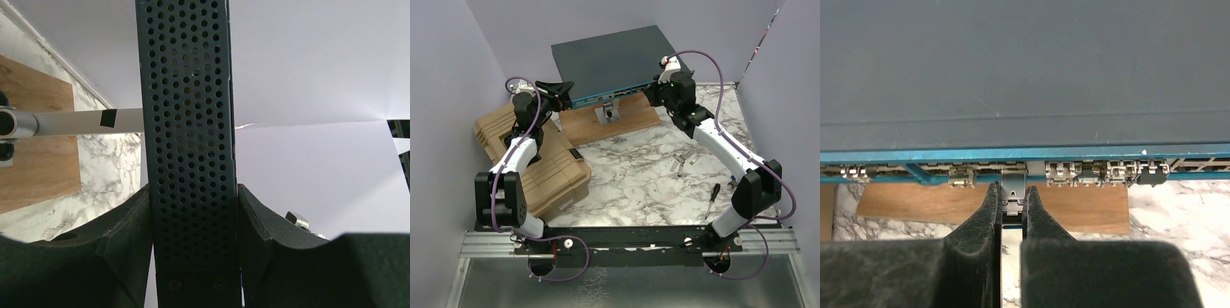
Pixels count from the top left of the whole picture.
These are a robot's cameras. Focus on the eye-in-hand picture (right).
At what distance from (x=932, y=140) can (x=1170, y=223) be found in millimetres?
377

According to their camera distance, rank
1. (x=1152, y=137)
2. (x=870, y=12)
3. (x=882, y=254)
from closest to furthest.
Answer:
(x=882, y=254) → (x=1152, y=137) → (x=870, y=12)

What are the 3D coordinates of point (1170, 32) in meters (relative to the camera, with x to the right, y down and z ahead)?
(0.079, -0.066, 0.146)

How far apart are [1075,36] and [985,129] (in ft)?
0.243

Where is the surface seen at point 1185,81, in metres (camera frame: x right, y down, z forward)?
(0.080, -0.036, 0.133)

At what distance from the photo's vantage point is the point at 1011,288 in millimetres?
382

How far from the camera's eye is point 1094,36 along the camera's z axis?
15.0 centimetres

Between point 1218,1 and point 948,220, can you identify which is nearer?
point 1218,1

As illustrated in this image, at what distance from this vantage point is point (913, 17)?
0.172m

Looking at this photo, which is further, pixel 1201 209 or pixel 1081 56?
pixel 1201 209

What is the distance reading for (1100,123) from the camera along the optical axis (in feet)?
0.422

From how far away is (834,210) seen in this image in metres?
0.481

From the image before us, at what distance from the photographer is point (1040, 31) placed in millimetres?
155

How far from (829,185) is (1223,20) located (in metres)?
0.576

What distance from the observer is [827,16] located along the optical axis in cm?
18.1

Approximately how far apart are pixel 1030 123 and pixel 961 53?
6.2 cm

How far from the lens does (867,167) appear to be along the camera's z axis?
0.143 metres
